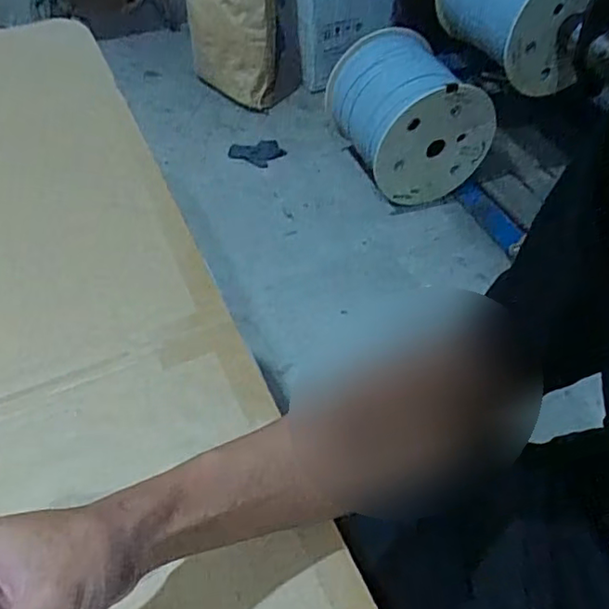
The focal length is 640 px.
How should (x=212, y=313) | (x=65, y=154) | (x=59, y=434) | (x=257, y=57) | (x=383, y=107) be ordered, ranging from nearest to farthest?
(x=59, y=434) → (x=212, y=313) → (x=65, y=154) → (x=383, y=107) → (x=257, y=57)

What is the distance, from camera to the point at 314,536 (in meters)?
0.429

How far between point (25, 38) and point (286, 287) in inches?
33.20

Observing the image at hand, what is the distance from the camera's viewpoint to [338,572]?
1.328ft

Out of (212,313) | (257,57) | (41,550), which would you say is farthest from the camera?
(257,57)

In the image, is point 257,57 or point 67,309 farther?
point 257,57

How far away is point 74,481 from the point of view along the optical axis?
1.512ft

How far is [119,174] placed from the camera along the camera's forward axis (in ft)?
2.156

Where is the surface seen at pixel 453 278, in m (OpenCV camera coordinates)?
(0.362, -0.064, 1.542)

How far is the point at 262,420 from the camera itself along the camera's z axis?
1.595ft

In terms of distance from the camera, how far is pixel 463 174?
5.654 ft

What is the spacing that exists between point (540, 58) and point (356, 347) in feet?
2.767

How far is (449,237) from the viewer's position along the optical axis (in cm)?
162.9

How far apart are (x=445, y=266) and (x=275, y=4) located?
95.6 centimetres

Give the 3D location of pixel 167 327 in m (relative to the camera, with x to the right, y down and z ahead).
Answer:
(-0.117, 0.019, 0.541)

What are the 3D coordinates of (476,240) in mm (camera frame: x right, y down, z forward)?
(436, -161, 1610)

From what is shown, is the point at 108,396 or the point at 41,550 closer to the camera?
the point at 41,550

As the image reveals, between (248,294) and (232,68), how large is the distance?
0.855 meters

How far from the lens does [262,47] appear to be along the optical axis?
6.315 ft

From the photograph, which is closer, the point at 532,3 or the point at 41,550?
the point at 41,550

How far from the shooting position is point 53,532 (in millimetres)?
314

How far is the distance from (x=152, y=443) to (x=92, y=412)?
59 mm

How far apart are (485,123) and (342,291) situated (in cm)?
58.6
